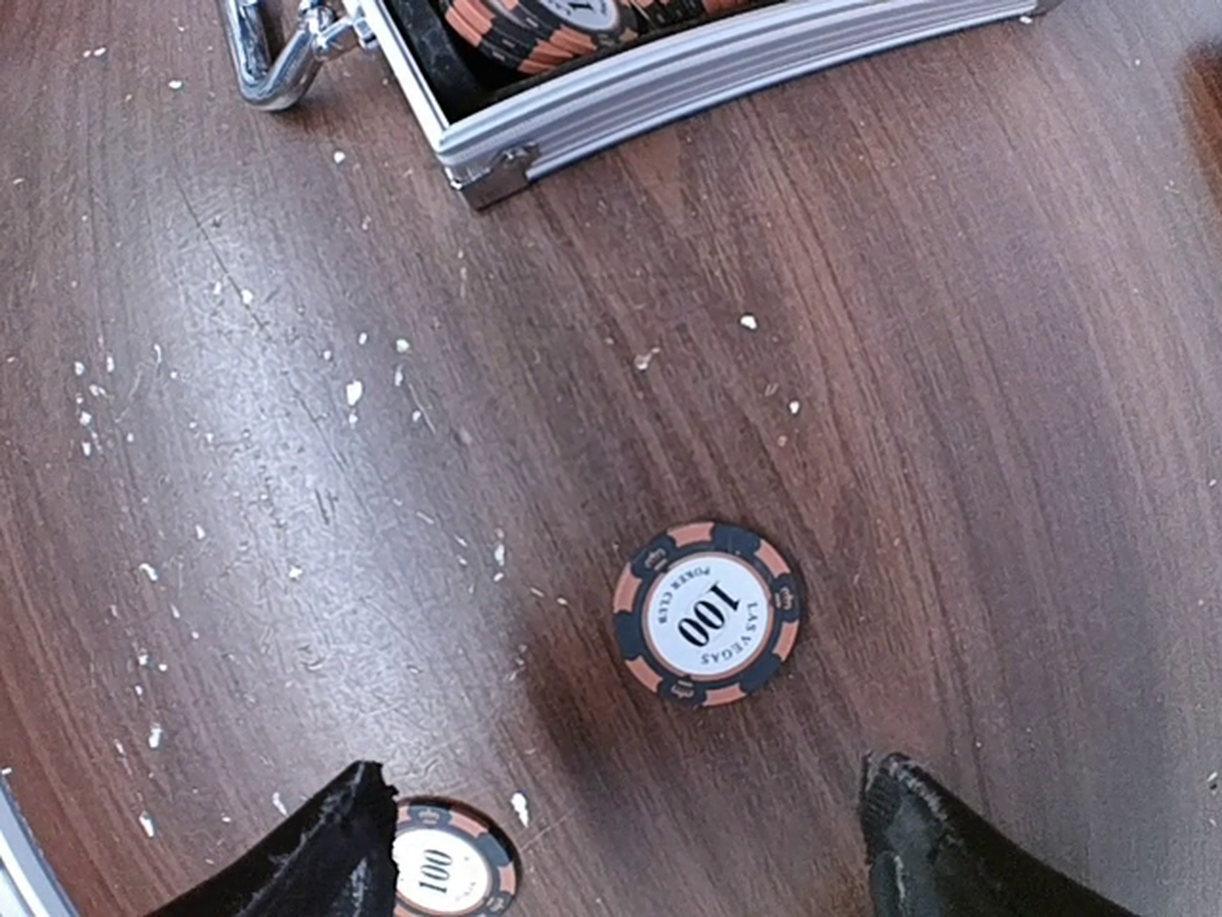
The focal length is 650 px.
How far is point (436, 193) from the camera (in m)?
0.141
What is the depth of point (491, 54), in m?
0.113
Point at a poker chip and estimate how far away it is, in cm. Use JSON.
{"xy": [707, 597], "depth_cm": 13.3}
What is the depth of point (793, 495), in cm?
14.1
